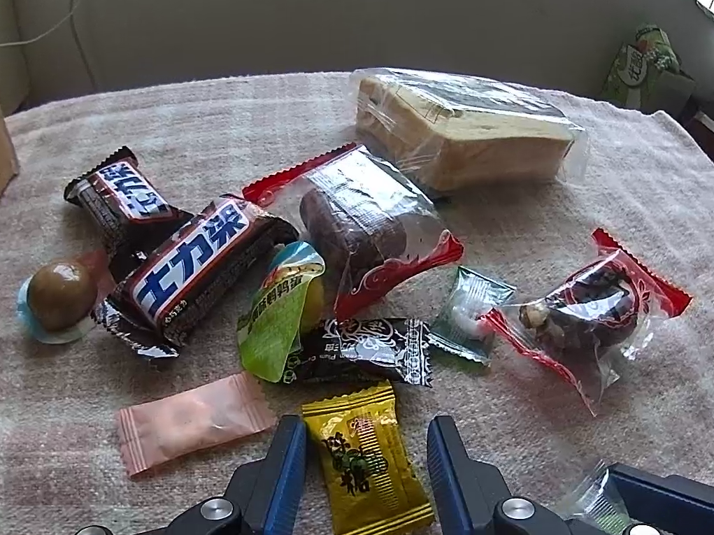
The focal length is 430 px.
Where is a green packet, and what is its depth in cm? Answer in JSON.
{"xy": [288, 305], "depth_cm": 12.4}
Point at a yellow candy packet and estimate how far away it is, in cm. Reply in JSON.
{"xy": [377, 498], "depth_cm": 11.2}
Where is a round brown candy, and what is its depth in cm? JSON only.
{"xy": [62, 289], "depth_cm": 12.8}
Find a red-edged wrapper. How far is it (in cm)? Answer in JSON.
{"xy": [598, 317], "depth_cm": 13.9}
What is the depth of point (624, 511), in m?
0.114
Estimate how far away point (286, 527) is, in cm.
8.5
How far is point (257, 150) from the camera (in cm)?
20.7
